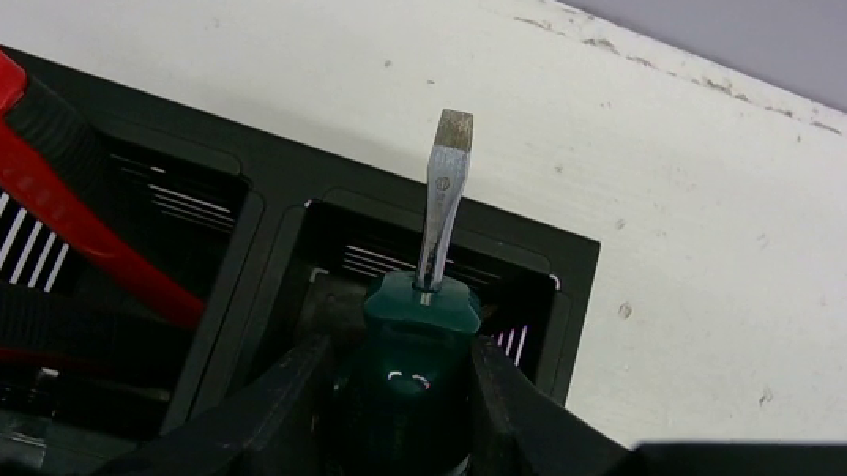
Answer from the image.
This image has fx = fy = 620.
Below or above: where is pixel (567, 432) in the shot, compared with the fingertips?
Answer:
below
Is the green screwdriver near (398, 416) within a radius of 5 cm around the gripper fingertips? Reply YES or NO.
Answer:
YES
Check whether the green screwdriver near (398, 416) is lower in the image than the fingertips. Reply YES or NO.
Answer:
YES
